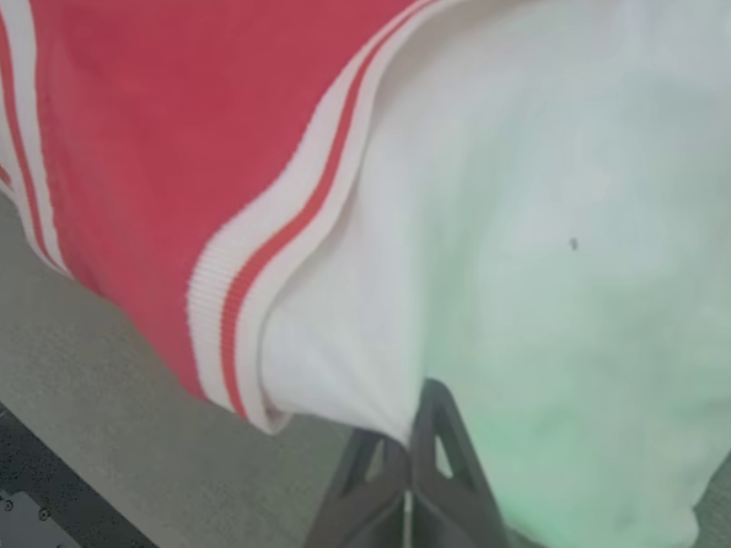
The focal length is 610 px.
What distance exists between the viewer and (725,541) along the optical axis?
0.440 feet

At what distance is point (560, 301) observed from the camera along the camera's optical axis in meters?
0.118

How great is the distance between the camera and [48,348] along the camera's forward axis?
0.210 metres

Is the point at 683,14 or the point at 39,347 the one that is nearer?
the point at 683,14

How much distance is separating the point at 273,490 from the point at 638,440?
10.2cm

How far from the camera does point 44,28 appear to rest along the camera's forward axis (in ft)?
0.530

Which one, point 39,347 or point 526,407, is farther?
point 39,347

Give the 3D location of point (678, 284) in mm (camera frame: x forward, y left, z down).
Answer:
(120, -63, 2)

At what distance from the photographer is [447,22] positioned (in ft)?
0.426

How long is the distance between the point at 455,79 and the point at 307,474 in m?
0.113

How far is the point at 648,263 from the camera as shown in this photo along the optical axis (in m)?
0.120

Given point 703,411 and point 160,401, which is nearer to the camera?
point 703,411

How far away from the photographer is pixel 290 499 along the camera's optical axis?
0.173 m

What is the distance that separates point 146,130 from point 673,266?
0.123 m

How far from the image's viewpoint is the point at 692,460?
0.409 feet

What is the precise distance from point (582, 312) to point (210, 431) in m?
0.117

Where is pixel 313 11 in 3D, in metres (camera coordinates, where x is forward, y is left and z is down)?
(0.156, 0.013, -0.066)
